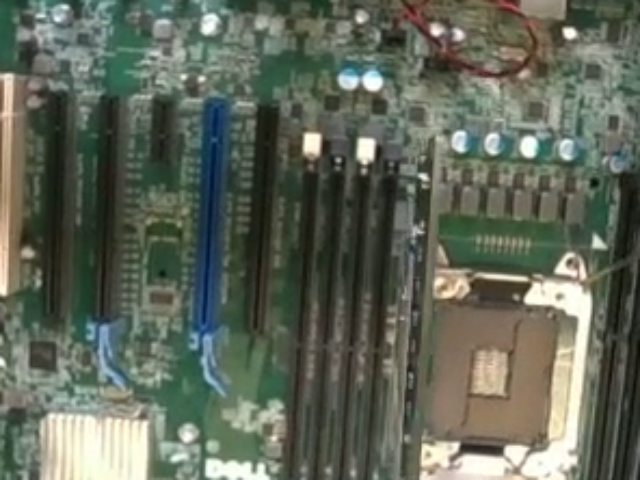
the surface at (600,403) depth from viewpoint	34.6 cm
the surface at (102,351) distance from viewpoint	33.5 cm
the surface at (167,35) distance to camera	33.5 cm
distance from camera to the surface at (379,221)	34.0 cm
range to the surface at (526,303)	34.3 cm
